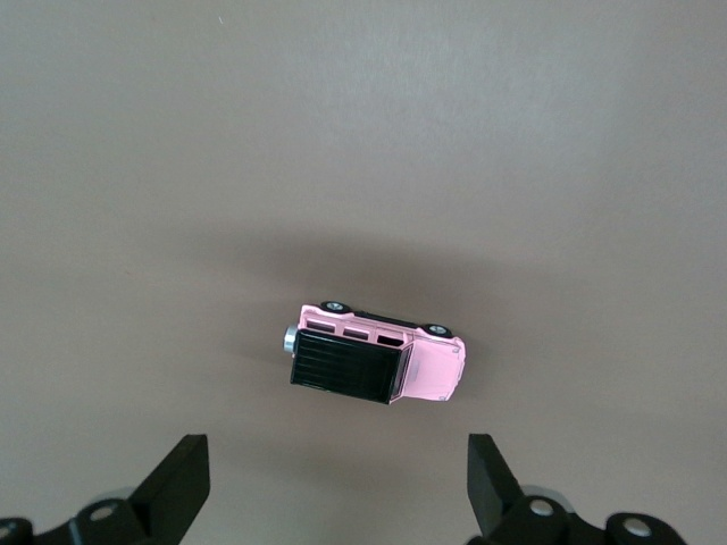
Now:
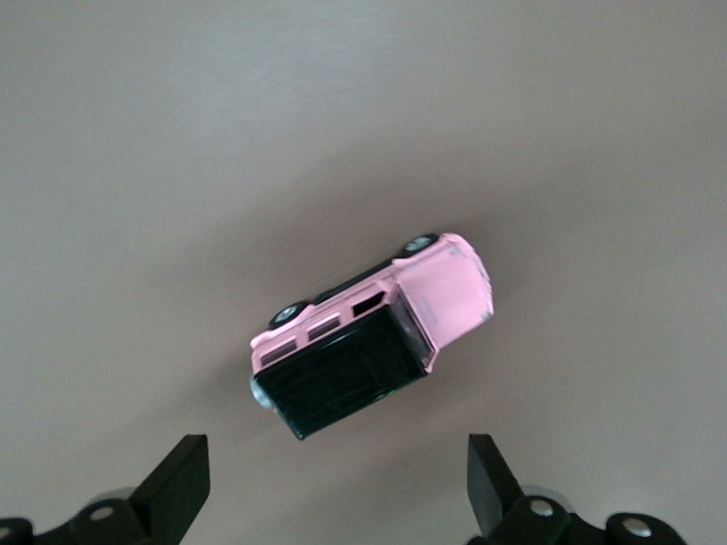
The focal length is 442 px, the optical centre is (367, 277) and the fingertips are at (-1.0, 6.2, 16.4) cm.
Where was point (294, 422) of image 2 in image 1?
[296, 371]
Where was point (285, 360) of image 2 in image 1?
[322, 334]
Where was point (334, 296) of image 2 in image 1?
[370, 320]
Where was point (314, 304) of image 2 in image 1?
[354, 314]
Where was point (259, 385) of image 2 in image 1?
[296, 336]
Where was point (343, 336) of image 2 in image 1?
[364, 348]
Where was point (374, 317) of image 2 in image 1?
[389, 351]
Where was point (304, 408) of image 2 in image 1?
[310, 368]
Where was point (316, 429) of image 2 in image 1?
[304, 384]
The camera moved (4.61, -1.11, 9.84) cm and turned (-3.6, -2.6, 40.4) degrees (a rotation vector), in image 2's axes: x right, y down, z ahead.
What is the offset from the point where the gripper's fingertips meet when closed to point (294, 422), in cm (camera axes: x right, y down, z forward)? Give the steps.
In image 1: (296, 371)
Lens distortion: small
Corrected for the turn = (296, 371) rotated by (3.6, 2.6, -40.4) degrees = (383, 361)
Shift in x = 383 - 294 = 89 px
Pixels from centre = 383 - 367 = 16 px
Depth = (focal length · move right - pixels from centre · move ahead) / shift = (442 · 4.61 - 16 · 9.84) / 89 = (2037.62 - 157.44) / 89 = 1880.18 / 89 = 21.1 cm
Right of the camera = (x - centre x) · depth / focal length = (294 - 367) · 21.1 / 442 = -3.5 cm
Down from the camera = (y - centre y) · depth / focal length = (422 - 277) · 21.1 / 442 = 6.9 cm
From the fingertips = (right, down, depth) - fingertips = (-3.5, 6.9, 21.1) - (-1.0, 6.2, 16.4) = (-2.5, 0.7, 4.7) cm
Between the fingers? no
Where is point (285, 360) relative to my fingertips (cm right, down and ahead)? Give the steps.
In image 1: (322, 334)
Lens distortion: small
Corrected for the turn = (322, 334) rotated by (3.6, 2.6, -40.4) degrees = (379, 317)
Shift in x = 379 - 285 = 94 px
Pixels from centre = 379 - 367 = 12 px
Depth = (focal length · move right - pixels from centre · move ahead) / shift = (442 · 4.61 - 12 · 9.84) / 94 = (2037.62 - 118.08) / 94 = 1919.54 / 94 = 20.4 cm
Right of the camera = (x - centre x) · depth / focal length = (285 - 367) · 20.4 / 442 = -3.8 cm
Down from the camera = (y - centre y) · depth / focal length = (360 - 277) · 20.4 / 442 = 3.8 cm
From the fingertips = (right, down, depth) - fingertips = (-3.8, 3.8, 20.4) - (-1.0, 6.2, 16.4) = (-2.8, -2.4, 4.0) cm
Between the fingers? no
